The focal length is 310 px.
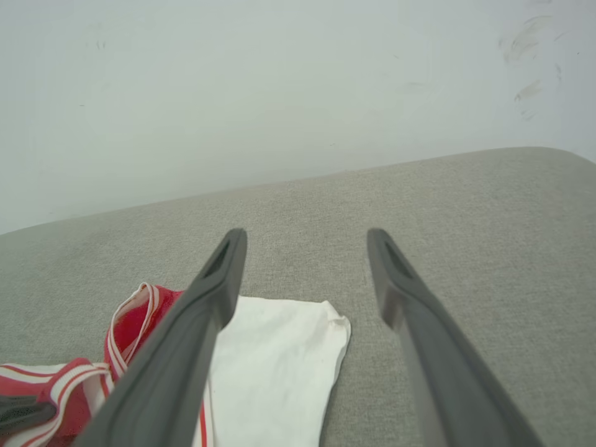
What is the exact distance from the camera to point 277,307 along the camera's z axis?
0.254 metres

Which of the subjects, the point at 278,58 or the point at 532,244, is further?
the point at 278,58

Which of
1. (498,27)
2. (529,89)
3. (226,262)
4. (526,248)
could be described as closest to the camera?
(226,262)

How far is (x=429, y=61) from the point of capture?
0.515m

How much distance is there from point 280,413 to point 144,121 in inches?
24.12

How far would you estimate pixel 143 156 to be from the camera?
0.657m

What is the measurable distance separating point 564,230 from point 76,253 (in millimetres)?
576

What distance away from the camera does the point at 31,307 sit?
0.336 m

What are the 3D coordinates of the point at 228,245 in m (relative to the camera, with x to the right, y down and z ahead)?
(-0.022, 0.007, 0.096)

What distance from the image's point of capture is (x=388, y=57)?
20.35 inches

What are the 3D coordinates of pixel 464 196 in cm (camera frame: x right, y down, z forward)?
(19.2, -3.1, 34.2)

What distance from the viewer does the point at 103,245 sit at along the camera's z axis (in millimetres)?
416

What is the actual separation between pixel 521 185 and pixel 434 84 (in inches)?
11.24

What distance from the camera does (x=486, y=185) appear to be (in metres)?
0.352

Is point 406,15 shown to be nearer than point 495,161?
No

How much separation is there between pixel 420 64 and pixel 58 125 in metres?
0.738

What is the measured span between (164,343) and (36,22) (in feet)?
2.439

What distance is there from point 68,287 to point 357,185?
1.243 ft

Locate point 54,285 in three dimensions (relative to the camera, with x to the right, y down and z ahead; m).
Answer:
(-0.297, 0.075, 0.362)

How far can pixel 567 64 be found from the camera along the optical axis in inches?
19.53

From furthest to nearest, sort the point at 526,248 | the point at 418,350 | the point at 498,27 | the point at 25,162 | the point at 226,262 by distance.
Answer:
the point at 25,162 → the point at 498,27 → the point at 526,248 → the point at 226,262 → the point at 418,350

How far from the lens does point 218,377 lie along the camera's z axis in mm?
221
